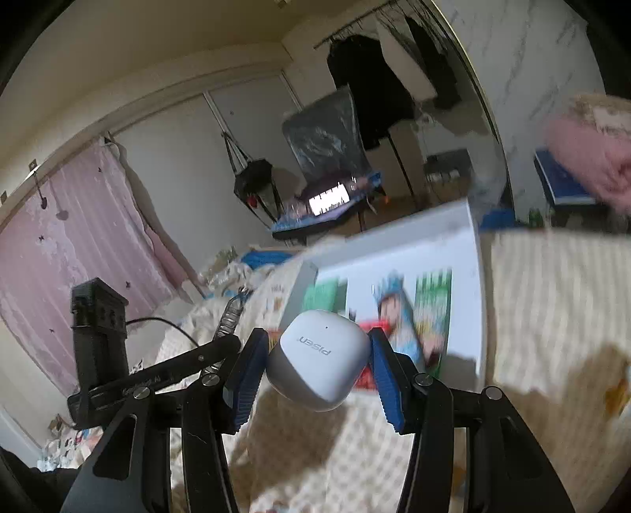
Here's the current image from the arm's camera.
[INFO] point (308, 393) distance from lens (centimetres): 9.7
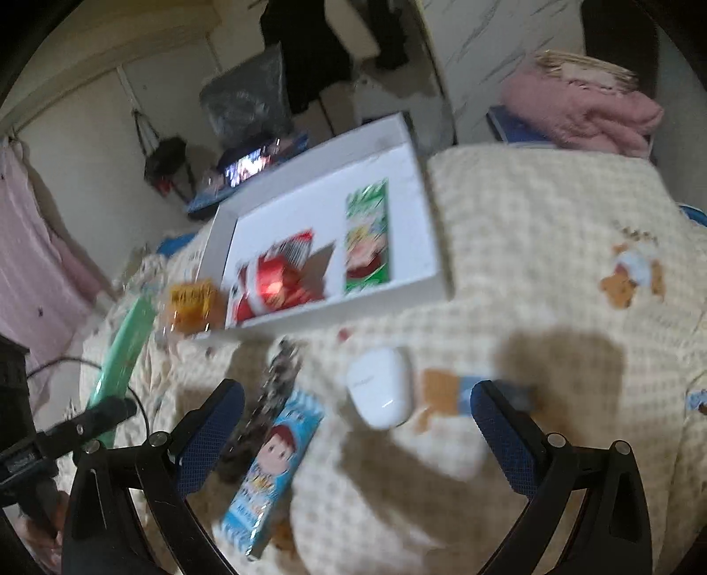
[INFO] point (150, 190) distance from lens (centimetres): 116.2
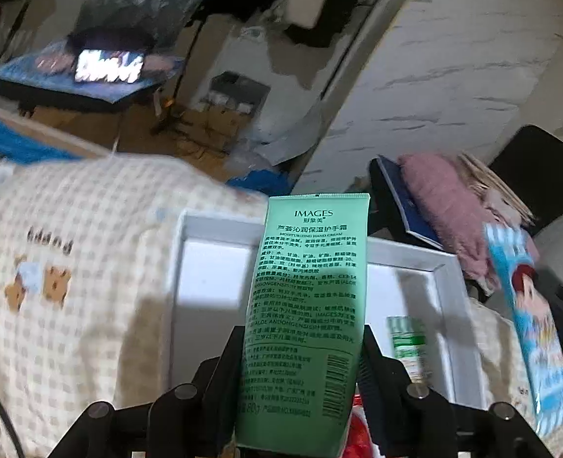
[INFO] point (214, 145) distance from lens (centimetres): 148.1
